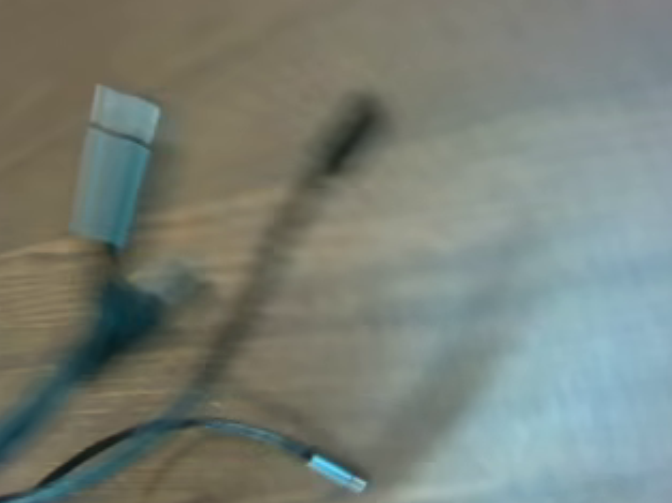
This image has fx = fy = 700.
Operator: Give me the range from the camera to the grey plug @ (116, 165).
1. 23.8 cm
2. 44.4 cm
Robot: 2
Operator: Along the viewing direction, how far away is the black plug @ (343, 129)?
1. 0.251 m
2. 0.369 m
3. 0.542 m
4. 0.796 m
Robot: 2
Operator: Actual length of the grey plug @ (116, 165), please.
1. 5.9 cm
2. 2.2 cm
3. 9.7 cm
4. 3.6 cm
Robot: 3
